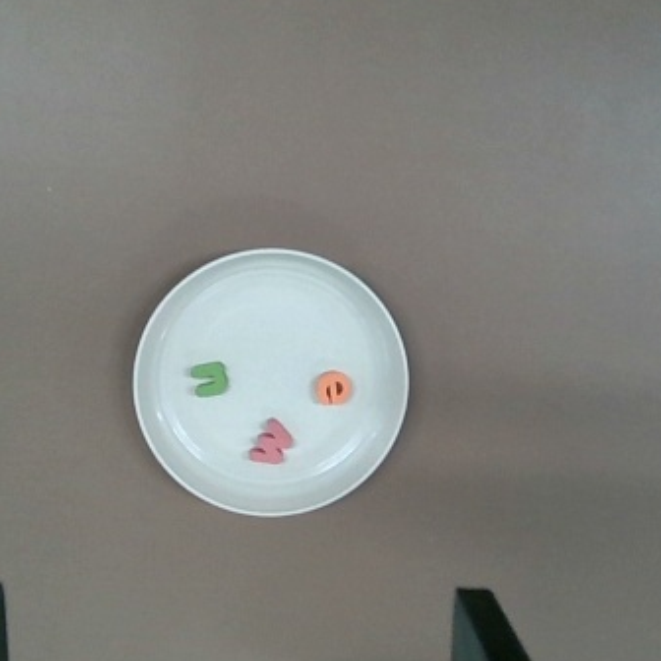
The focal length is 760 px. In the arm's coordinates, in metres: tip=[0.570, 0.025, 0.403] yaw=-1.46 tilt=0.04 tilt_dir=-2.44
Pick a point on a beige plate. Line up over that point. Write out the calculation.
Beige plate: at (272, 296)
Going straight down, the gripper lands at: (254, 328)
Error right in the picture ≈ 0.014 m
Error up in the picture ≈ 0.025 m
Picture right, in the arm's axes = (cos(yaw), sin(yaw)) = (cos(-1.46), sin(-1.46)) = (0.111, -0.994)
Picture up, in the arm's axes = (-sin(yaw), cos(yaw)) = (0.994, 0.111)
Move = error right × picture right + error up × picture up = 0.014 × (0.111, -0.994) + 0.025 × (0.994, 0.111) = (0.026, -0.011) m
Target = tip + move = (0.570, 0.025) + (0.026, -0.011) = (0.596, 0.014) m
Distance to move = √(0.026² + (-0.011)²) = 0.028 m
Lined up to begin with (within 0.02 m)? 0.028 ≥ 0.02, so no
